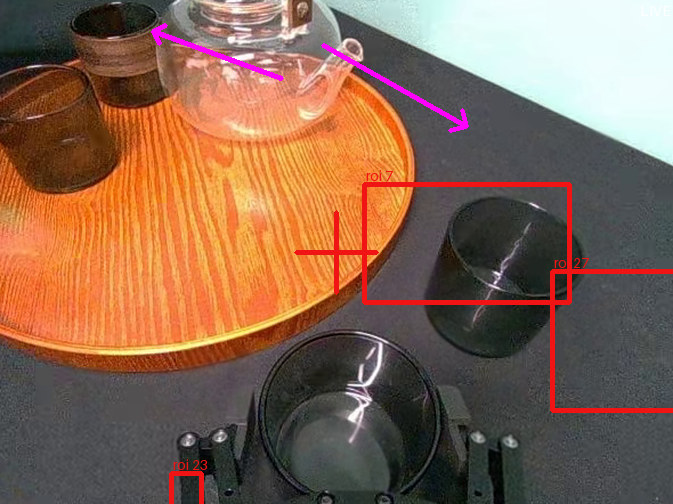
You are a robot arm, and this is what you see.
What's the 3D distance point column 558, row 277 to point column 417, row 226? 0.098 meters
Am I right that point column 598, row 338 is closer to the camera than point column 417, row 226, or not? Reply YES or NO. YES
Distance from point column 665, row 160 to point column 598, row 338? 0.204 meters
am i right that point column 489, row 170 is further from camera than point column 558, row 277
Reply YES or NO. YES
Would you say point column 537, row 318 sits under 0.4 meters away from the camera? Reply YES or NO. YES
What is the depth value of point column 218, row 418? 0.209 meters
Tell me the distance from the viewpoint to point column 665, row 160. 0.361 meters
